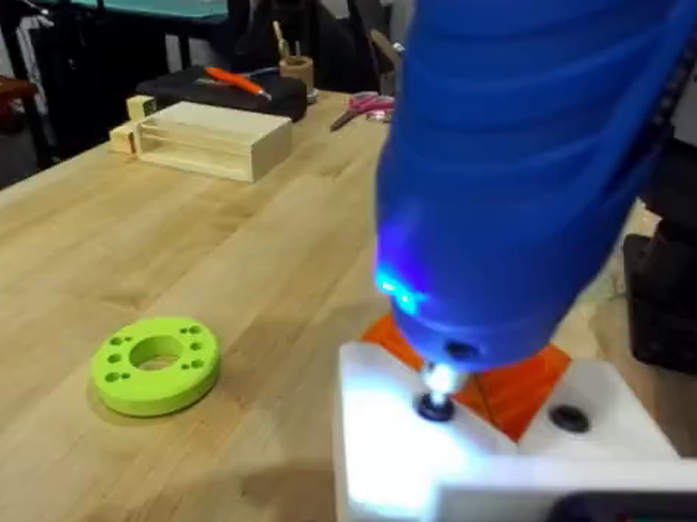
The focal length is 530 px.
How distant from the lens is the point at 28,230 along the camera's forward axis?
0.556 meters

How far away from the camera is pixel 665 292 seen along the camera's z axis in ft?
1.521

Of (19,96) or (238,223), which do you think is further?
(19,96)

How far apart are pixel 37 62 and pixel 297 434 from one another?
2.386 m

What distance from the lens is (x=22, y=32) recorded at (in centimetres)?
233.6

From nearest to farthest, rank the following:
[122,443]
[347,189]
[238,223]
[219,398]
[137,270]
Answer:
[122,443] < [219,398] < [137,270] < [238,223] < [347,189]

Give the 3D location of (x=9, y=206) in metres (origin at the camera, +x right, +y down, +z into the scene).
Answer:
(-0.396, -0.064, 0.601)

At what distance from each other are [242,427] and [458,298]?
0.954ft

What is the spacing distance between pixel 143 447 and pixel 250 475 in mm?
73

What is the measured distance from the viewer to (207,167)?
69.1cm

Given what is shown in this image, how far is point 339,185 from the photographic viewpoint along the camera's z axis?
0.678 metres

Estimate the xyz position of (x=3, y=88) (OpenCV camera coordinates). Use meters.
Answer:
(-0.911, -0.456, 1.361)

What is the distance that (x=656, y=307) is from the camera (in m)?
0.465

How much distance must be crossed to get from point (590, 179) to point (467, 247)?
25 millimetres

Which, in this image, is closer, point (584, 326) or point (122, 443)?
point (122, 443)

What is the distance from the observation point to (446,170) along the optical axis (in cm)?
10.4

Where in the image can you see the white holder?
(493,436)

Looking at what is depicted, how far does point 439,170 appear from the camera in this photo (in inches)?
4.14
